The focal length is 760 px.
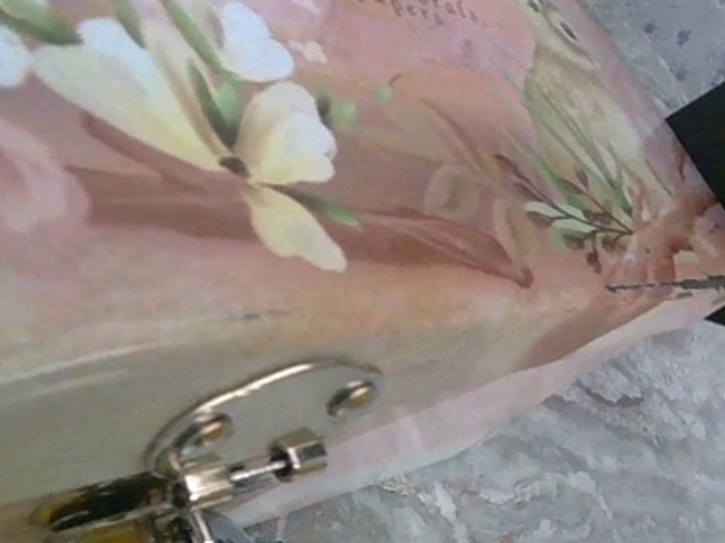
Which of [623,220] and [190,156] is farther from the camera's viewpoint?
[623,220]

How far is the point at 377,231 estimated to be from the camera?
7.0cm

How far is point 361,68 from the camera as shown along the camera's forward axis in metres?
0.086

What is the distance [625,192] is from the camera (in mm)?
117

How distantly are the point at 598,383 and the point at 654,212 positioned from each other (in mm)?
146

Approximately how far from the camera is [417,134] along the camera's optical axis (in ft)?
0.280

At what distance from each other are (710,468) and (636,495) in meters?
0.061

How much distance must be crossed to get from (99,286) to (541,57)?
0.097 metres

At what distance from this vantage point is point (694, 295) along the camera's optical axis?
0.378 feet

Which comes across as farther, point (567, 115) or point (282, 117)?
point (567, 115)

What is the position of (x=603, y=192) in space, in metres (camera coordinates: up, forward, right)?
(0.012, 0.111, 0.036)

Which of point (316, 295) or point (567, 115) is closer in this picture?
point (316, 295)

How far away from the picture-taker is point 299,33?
8.1 cm

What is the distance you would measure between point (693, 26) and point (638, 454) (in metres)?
0.526

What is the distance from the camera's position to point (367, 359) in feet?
0.219

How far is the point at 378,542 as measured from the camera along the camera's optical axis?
0.159 metres

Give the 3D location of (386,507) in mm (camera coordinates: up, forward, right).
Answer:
(-52, 166, 5)
